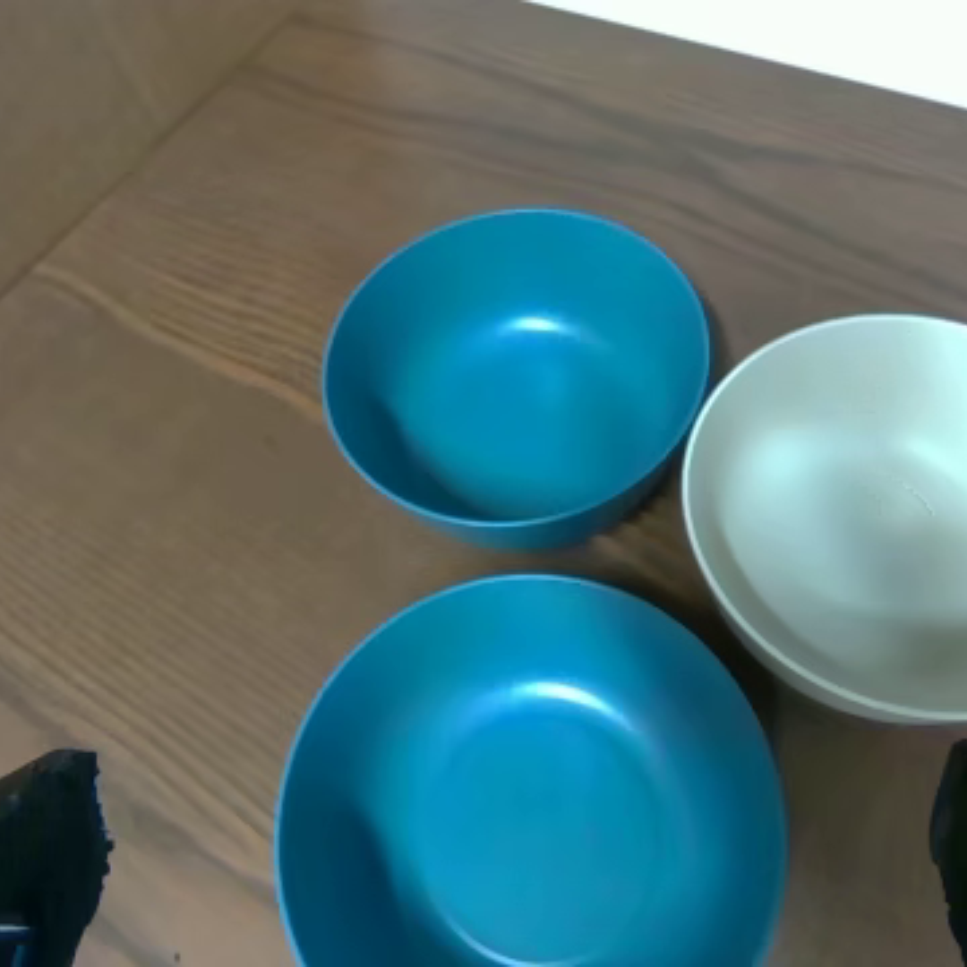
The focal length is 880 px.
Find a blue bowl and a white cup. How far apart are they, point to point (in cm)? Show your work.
Blue bowl: at (533, 820), depth ≈ 33.9 cm
White cup: at (928, 506), depth ≈ 38.6 cm
Gap across the image ≈ 21.5 cm
Depth gap = 38.6 - 33.9 = 4.7 cm
Straight-line distance = √(gap across the image² + depth gap²) = √(21.5² + 4.7²) = 22.0 cm
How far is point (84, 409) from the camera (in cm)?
47.6
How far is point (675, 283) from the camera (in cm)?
39.1
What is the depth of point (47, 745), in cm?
38.4
